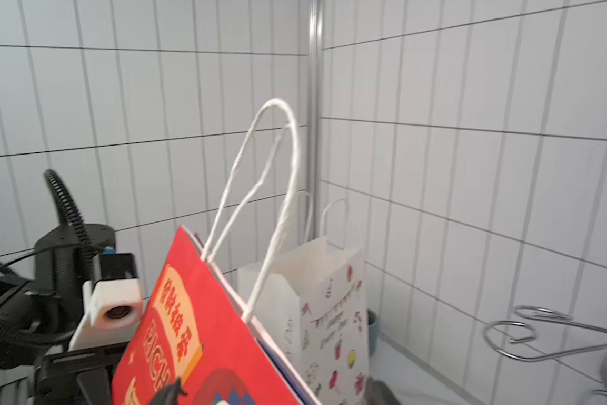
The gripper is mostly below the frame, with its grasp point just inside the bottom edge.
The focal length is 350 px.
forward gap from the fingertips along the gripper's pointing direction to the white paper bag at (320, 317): 13.0 inches.
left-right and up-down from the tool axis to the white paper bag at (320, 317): Right: 2.8 inches / down: 11.2 inches.
